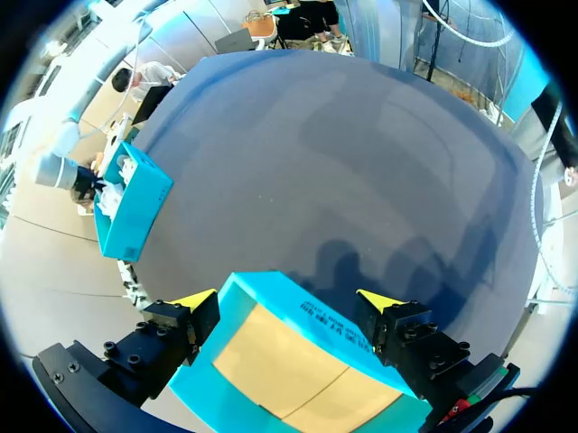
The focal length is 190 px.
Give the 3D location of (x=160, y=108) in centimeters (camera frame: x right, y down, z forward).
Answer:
(-67.9, -60.2, 72.0)

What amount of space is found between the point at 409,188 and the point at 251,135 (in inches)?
14.76

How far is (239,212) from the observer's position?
391 millimetres

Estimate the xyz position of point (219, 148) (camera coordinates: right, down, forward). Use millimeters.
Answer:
(-179, -193, 460)

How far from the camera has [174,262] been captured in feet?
1.39

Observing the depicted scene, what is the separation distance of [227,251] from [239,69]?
2.236ft

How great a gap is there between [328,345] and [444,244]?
0.27m

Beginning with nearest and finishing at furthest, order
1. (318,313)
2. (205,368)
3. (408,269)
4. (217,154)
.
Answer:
(318,313), (408,269), (205,368), (217,154)

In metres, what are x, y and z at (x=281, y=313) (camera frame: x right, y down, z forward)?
(-0.006, 0.097, 0.183)

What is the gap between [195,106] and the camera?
0.57 metres

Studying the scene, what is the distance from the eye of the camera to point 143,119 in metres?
1.02

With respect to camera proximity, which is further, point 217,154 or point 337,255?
point 217,154

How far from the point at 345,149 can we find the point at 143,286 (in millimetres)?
684

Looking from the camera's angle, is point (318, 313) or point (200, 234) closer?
point (318, 313)

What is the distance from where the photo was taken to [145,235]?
0.48 m

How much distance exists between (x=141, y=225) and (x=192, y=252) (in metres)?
0.23

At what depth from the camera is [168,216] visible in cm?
46.8

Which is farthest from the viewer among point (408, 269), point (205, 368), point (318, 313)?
point (205, 368)

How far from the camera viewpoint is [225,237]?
389mm

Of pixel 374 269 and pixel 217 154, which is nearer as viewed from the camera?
pixel 374 269

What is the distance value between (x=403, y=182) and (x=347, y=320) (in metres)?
0.26

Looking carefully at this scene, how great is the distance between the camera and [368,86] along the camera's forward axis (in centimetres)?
37.1

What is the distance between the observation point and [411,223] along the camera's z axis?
284 millimetres
